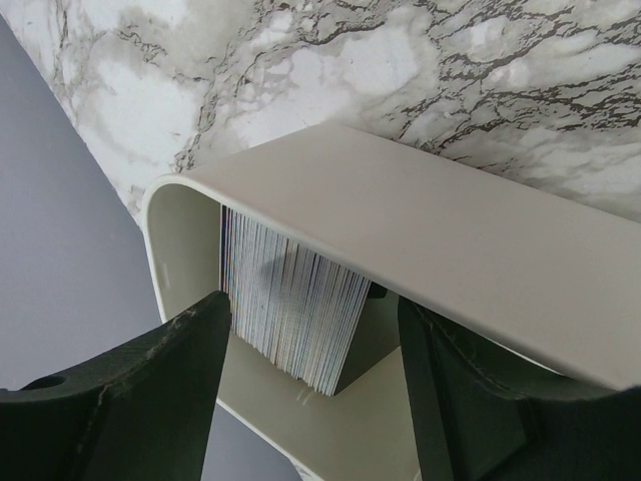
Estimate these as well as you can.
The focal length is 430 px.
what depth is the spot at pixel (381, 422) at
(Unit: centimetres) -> Approximately 16.7 cm.
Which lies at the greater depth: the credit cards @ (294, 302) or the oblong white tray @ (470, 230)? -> That would be the credit cards.
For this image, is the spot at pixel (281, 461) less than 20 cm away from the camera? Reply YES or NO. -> NO.
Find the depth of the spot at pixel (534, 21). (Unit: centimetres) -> Depth: 12.3 cm.
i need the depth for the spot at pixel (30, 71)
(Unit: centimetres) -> 36.4 cm or so.
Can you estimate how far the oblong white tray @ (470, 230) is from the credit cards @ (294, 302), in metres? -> It comes to 0.067 m.
